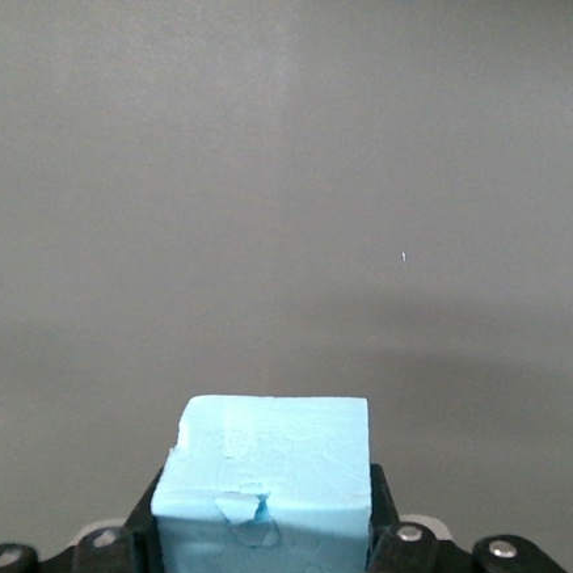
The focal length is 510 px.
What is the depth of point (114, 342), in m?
0.548
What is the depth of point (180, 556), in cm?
12.7
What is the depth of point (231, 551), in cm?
12.6
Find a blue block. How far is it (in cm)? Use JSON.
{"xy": [261, 501], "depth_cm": 12.1}
